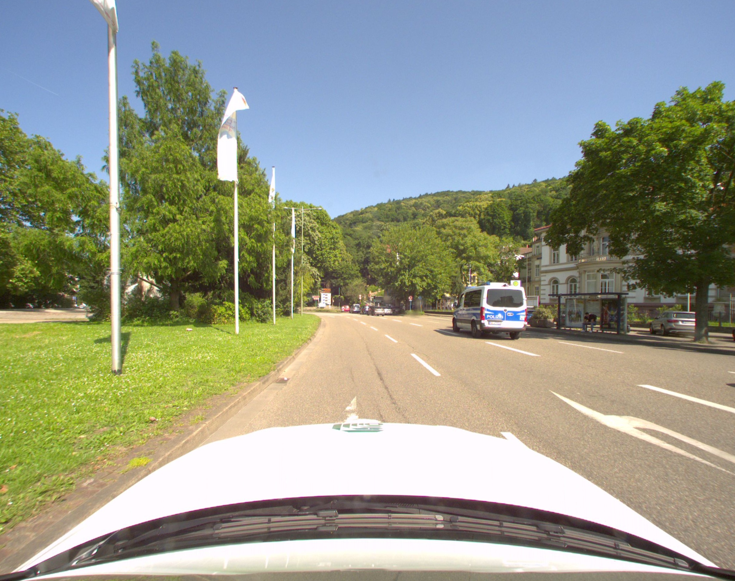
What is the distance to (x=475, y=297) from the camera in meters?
14.6

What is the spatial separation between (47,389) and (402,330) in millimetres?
15099

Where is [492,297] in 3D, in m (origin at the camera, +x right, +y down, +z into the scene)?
(5.45, 0.32, 13.99)

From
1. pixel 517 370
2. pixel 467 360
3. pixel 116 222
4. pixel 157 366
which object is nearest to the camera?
pixel 116 222

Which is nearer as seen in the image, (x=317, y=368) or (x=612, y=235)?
(x=317, y=368)

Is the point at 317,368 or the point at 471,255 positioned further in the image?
the point at 471,255

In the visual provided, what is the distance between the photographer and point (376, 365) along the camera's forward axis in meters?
7.74

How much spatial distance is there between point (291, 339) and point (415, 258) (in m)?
39.9

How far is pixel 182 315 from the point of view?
18.3m

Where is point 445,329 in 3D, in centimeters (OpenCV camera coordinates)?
(460, 233, 1882)

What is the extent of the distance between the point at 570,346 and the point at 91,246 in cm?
2097

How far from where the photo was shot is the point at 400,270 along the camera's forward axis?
163ft

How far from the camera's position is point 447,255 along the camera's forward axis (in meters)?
53.0

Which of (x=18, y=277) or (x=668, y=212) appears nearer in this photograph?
(x=668, y=212)

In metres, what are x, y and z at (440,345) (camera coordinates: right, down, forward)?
(2.56, 1.96, 11.16)

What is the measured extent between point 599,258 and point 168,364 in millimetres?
40280

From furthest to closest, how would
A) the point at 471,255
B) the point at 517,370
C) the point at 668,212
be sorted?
1. the point at 471,255
2. the point at 668,212
3. the point at 517,370

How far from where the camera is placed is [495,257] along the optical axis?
66.8 metres

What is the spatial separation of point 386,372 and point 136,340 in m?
8.19

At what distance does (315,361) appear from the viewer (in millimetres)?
8366

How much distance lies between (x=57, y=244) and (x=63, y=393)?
17.3 m

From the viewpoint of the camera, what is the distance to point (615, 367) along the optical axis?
7646 mm

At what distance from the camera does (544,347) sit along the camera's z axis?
11.1m
